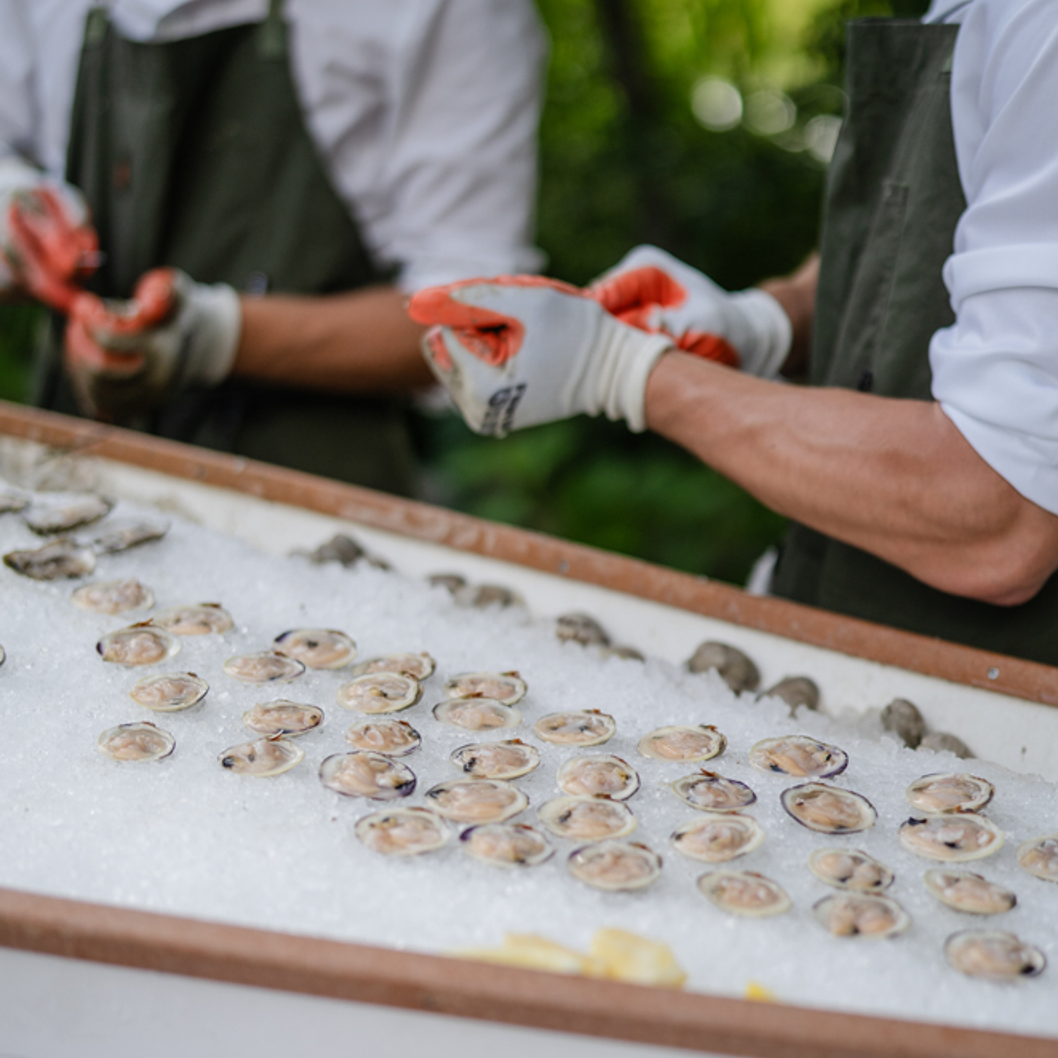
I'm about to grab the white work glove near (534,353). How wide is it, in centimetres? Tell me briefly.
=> My estimate is 11 centimeters.
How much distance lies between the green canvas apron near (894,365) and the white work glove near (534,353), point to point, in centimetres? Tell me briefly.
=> It's about 26 centimeters.
